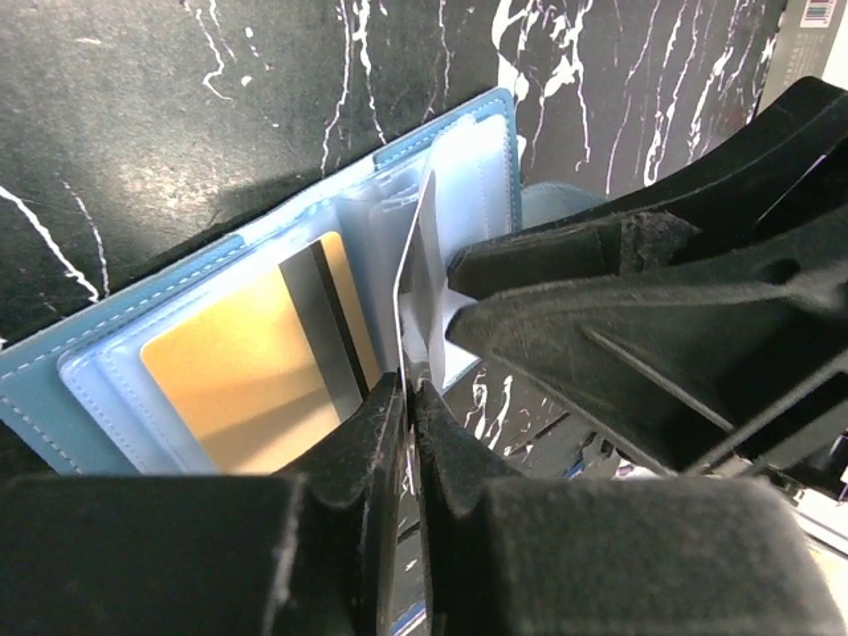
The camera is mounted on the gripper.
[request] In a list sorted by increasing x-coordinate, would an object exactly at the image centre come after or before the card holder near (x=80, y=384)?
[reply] after
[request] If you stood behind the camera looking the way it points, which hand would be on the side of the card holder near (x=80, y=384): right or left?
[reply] left
